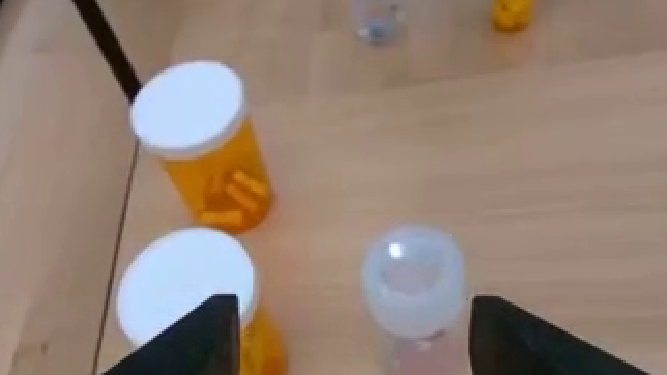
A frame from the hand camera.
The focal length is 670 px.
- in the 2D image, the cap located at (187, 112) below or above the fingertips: above
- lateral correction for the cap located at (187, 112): left
